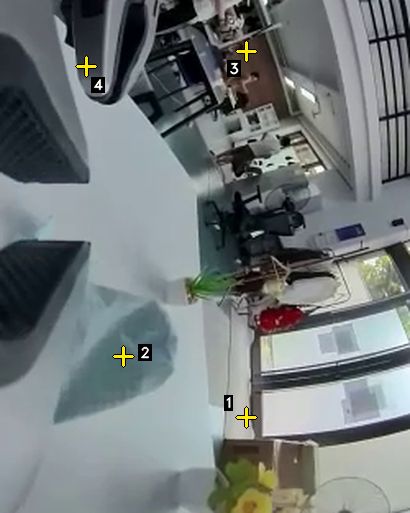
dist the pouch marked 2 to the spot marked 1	3.17 metres
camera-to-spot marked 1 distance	2.79 metres
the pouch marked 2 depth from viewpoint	0.27 metres
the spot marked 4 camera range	0.14 metres
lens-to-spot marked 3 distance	3.93 metres
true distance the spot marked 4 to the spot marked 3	5.59 metres
